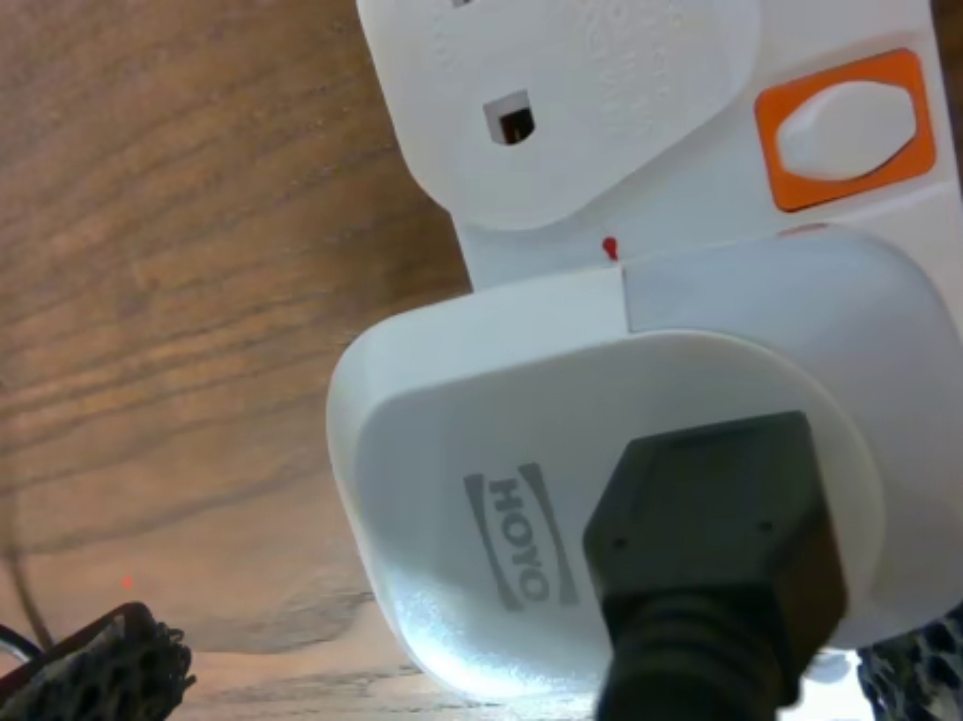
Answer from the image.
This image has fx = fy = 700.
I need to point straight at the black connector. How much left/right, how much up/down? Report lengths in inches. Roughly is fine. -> Right 1 inch / up 2 inches.
